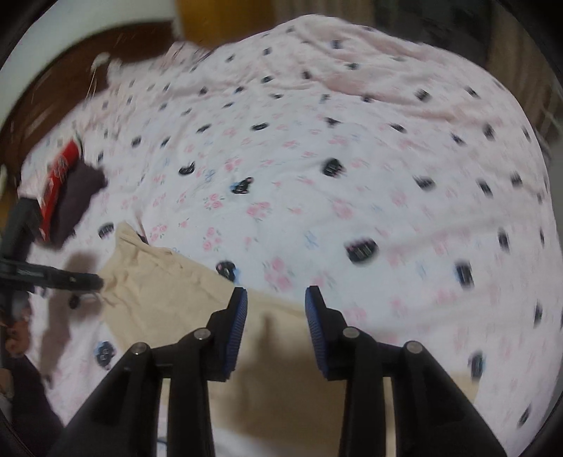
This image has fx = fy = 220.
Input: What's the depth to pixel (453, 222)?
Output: 20.9 centimeters
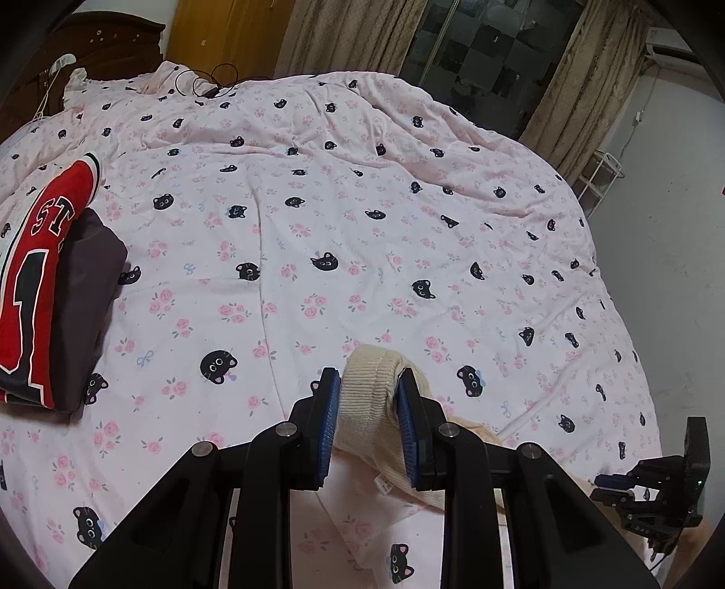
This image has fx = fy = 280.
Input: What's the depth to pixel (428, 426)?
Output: 7.8 centimeters
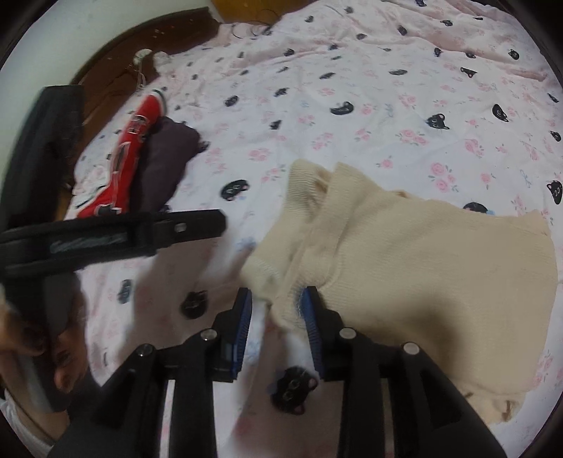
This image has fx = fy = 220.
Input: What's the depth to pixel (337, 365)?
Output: 6.9 centimeters
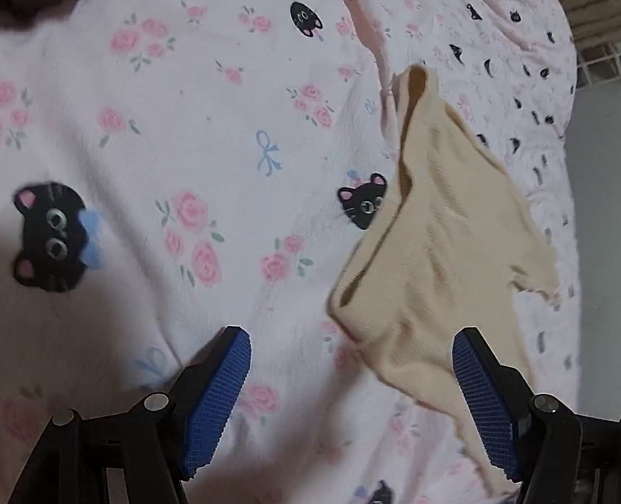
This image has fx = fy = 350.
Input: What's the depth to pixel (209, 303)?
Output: 11.5 centimeters
